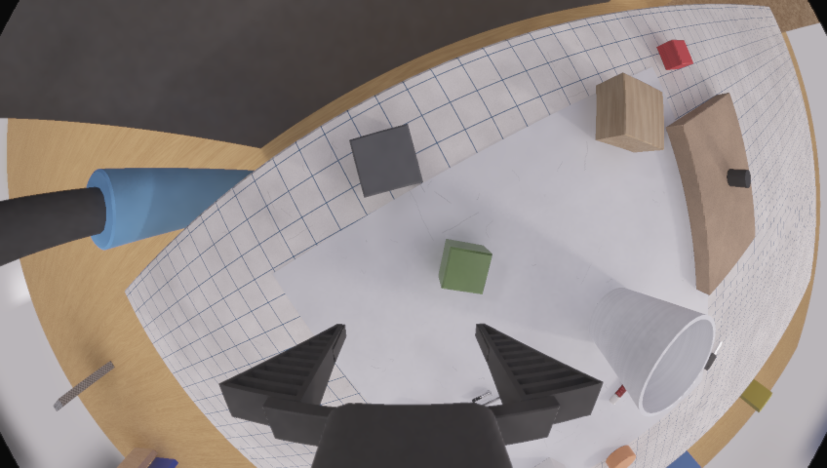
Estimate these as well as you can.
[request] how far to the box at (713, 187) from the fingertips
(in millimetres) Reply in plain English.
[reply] The gap between the jaw tips and the box at (713, 187) is about 302 mm.
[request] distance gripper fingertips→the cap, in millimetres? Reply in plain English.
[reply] From the end effector fingertips to the cap it is 336 mm.
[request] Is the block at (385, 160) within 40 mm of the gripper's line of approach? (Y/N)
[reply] N
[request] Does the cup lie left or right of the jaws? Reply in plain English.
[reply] Relative to the gripper, the cup is on the right.
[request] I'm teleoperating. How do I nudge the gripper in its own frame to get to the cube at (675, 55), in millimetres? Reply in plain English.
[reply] From the current fingertip position, the cube at (675, 55) is reached by moving 240 mm to the right, 211 mm up and 31 mm forward.
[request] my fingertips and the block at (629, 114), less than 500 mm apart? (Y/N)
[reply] Y
